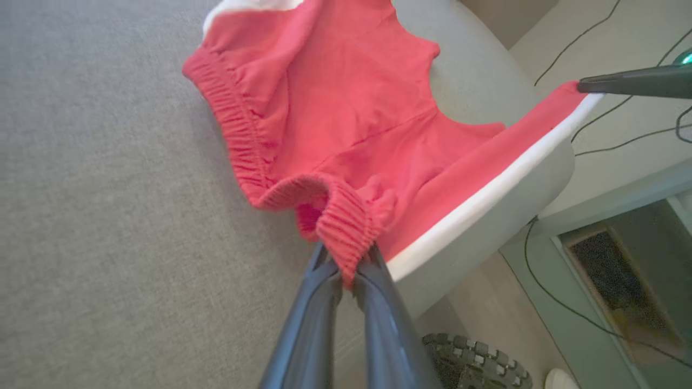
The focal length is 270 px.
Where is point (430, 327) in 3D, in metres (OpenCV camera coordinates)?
(0.202, 0.295, 0.638)

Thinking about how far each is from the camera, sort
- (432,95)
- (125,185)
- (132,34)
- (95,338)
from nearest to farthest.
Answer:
(95,338), (125,185), (132,34), (432,95)

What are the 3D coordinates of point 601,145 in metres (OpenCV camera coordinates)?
(0.701, -0.169, 0.702)

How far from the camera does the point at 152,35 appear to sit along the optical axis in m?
0.179

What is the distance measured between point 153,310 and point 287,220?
0.285 ft

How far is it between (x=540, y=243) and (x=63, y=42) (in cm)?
103.0

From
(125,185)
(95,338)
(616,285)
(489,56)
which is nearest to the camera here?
(95,338)

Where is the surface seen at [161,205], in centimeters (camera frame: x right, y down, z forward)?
(-10.4, 0.0, 14.5)

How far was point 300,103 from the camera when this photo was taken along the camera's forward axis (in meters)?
0.209

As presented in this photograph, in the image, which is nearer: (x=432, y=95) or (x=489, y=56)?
(x=432, y=95)

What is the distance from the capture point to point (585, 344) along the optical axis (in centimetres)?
78.6

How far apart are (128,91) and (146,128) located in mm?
28

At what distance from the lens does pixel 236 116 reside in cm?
15.5

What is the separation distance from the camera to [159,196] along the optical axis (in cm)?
14.6

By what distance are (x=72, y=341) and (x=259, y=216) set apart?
4.13 inches

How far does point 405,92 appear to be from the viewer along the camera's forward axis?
10.65 inches

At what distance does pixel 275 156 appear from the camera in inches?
6.63

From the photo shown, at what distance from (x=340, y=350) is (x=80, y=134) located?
201 mm

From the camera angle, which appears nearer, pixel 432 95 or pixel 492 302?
pixel 432 95

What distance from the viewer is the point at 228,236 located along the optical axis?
6.20 inches

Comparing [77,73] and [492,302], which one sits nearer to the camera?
[77,73]

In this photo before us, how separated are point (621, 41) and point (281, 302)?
3.305ft

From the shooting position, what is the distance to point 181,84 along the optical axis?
0.573ft
